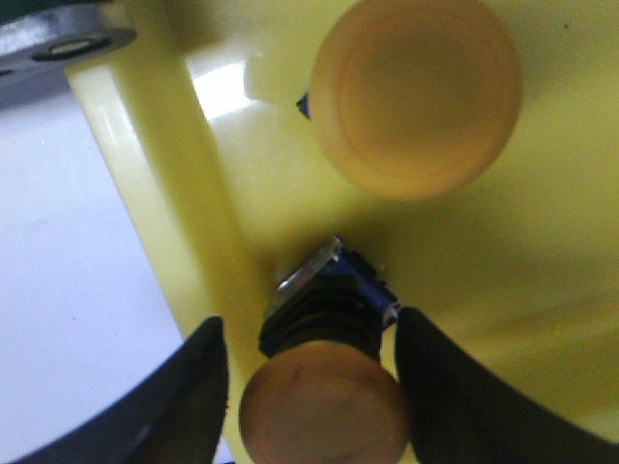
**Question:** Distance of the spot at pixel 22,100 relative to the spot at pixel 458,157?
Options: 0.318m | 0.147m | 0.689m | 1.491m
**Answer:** 0.147m

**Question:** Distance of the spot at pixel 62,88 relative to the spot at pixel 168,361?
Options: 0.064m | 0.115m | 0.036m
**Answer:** 0.115m

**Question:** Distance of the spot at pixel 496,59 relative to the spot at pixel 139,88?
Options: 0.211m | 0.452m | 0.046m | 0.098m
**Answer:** 0.098m

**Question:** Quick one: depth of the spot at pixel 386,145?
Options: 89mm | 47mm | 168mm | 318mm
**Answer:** 89mm

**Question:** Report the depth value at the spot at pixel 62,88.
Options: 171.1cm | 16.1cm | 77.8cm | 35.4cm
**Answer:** 16.1cm

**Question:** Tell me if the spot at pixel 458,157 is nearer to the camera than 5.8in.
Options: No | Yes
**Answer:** Yes

